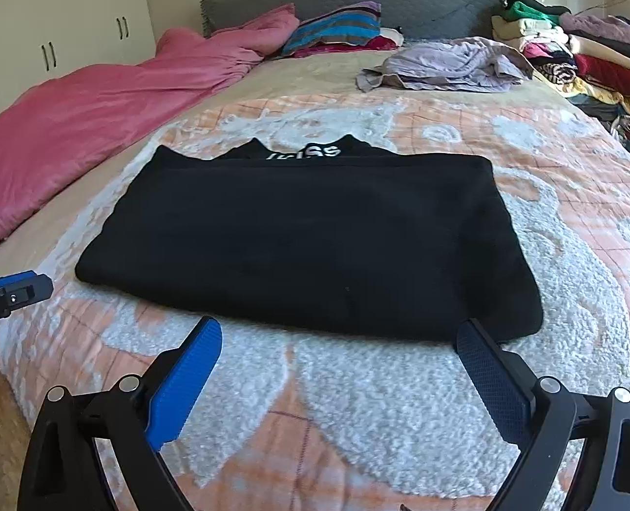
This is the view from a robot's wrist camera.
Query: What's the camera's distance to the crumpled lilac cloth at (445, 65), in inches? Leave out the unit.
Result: 23.8
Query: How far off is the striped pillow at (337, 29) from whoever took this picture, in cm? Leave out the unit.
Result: 129.3
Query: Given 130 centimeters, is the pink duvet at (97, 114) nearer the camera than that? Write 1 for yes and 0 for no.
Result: 1
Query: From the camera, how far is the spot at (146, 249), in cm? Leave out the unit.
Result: 24.0
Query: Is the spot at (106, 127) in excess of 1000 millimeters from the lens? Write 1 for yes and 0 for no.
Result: 0
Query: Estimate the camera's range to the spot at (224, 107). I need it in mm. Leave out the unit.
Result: 548
